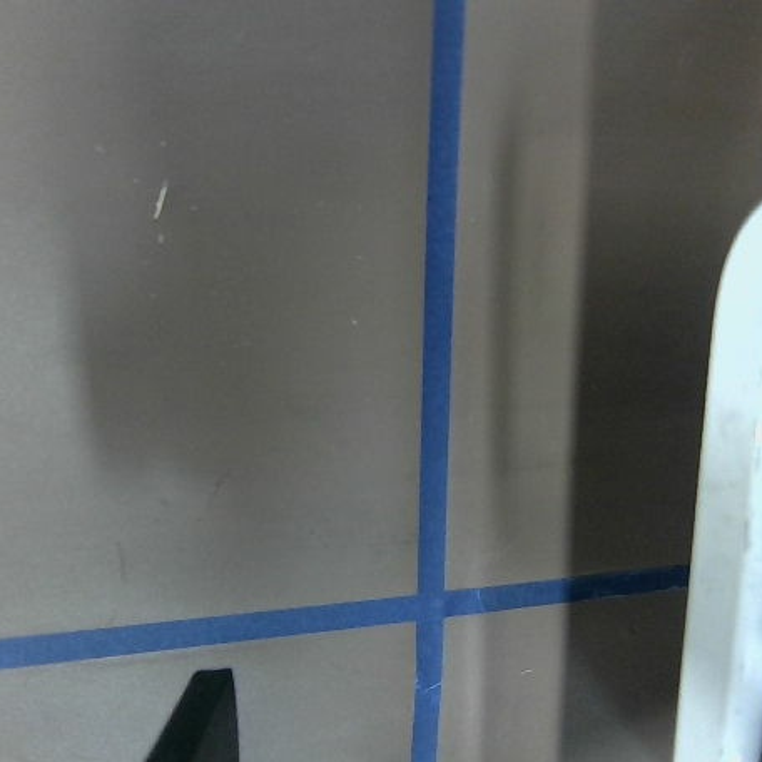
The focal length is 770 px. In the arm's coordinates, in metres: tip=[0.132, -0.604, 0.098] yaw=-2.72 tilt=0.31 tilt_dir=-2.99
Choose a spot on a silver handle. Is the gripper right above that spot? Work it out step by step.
Silver handle: at (751, 468)
Where the gripper would land: (352, 521)
Error right in the image ~ 0.046 m
Error up in the image ~ 0.047 m
Image right, in the arm's axes = (cos(yaw), sin(yaw)) = (cos(-2.72), sin(-2.72)) = (-0.912, -0.409)
Image up, in the arm's axes = (-sin(yaw), cos(yaw)) = (0.409, -0.912)
Move = error right * image right + error up * image up = 0.046 * (-0.912, -0.409) + 0.047 * (0.409, -0.912) = (-0.023, -0.062) m
Target = tip + move = (0.132, -0.604) + (-0.023, -0.062) = (0.109, -0.666) m
Distance to move = sqrt((-0.023)**2 + (-0.062)**2) = 0.066 m
Lined up (within 0.02 m)? 0.066 >= 0.02, so no
